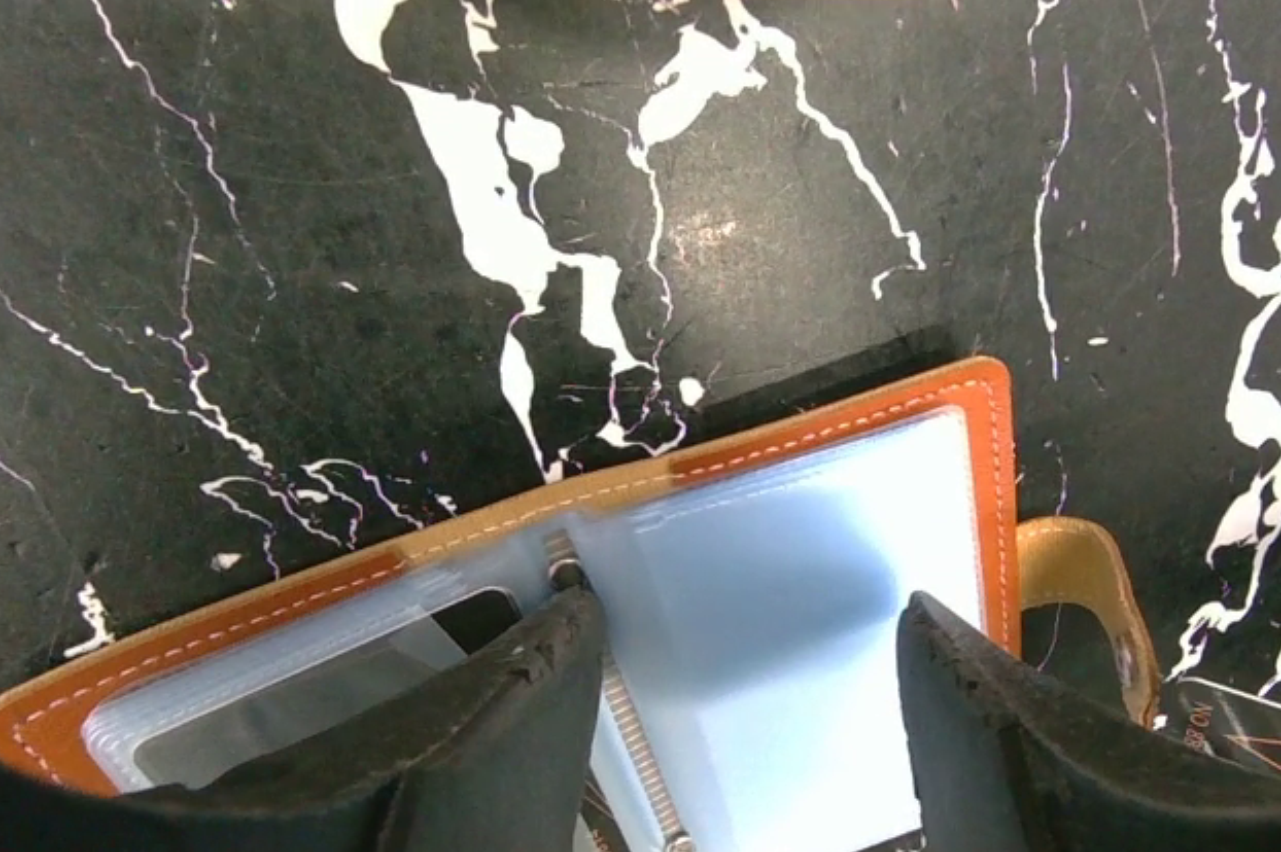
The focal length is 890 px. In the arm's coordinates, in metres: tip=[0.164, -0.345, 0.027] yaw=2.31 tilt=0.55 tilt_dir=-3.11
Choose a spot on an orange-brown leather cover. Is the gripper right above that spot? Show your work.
Orange-brown leather cover: pixel (31, 727)
Spot straight below the gripper: (742, 597)
Offset right in the image ~ -0.103 m
Offset up in the image ~ -0.002 m
Image right, in the arm's axes = (cos(yaw), sin(yaw)) = (cos(2.31), sin(2.31)) = (-0.674, 0.739)
Image up, in the arm's axes = (-sin(yaw), cos(yaw)) = (-0.739, -0.674)
Move = offset right * image right + offset up * image up = -0.103 * (-0.674, 0.739) + (-0.002) * (-0.739, -0.674) = (0.071, -0.075) m
New position = tip + move = (0.164, -0.345) + (0.071, -0.075) = (0.235, -0.420) m
Distance to move = sqrt(0.071**2 + (-0.075)**2) = 0.103 m
Lined up (within 0.02 m)? 0.103 >= 0.02, so no
